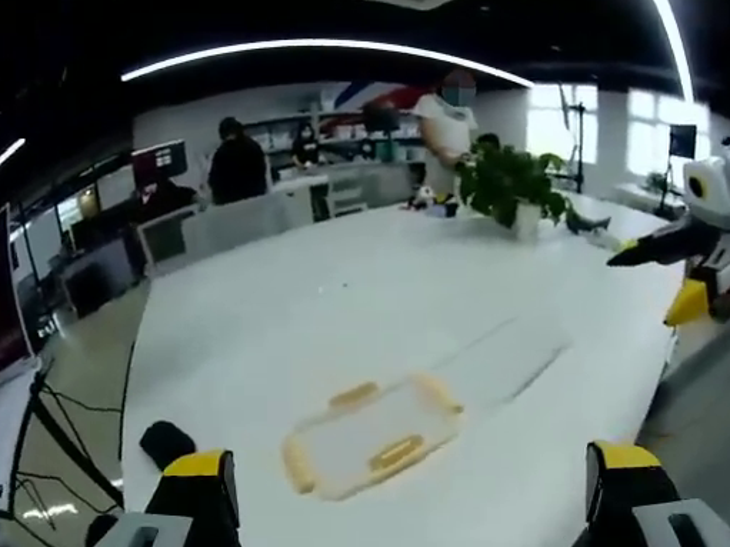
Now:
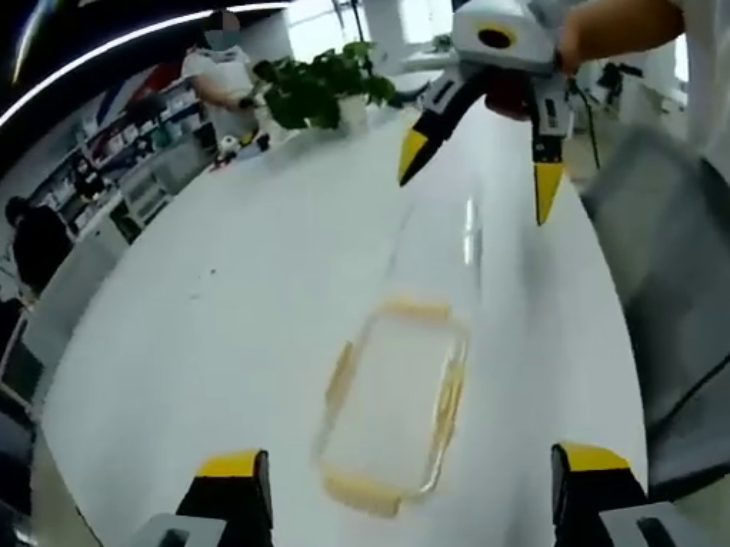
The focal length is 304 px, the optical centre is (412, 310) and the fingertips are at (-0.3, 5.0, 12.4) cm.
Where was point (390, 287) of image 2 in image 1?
[437, 371]
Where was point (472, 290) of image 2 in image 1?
[488, 407]
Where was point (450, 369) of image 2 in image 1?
[413, 439]
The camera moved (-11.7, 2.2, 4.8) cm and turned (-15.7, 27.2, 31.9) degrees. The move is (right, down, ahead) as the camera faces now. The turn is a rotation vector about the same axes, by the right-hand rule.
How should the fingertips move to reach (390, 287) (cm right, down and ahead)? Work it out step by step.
Same point in image 1: (437, 371)
Lens distortion: small
With the camera's turn undone = (437, 371) rotated by (15.7, -27.2, -31.9) degrees = (301, 309)
Disparity in x = 301 - 390 = -89 px
Pixels from centre = 301 - 412 = -111 px
Depth = (focal length * move right - pixels from centre * move ahead) / disparity = (304 * (-11.7) - (-111) * 4.8) / (-89) = (-3556.8 - (-532.8)) / (-89) = -3024 / (-89) = 34.0 cm
Right of the camera = (x - centre x) * depth / focal length = (390 - 412) * 34.0 / 304 = -2.5 cm
Down from the camera = (y - centre y) * depth / focal length = (287 - 310) * 34.0 / 304 = -2.6 cm
From the fingertips = (right, down, depth) - fingertips = (-2.5, -2.6, 34.0) - (-0.3, 5.0, 12.4) = (-2.2, -7.6, 21.6) cm
Would closing now pinch that exact spot? no
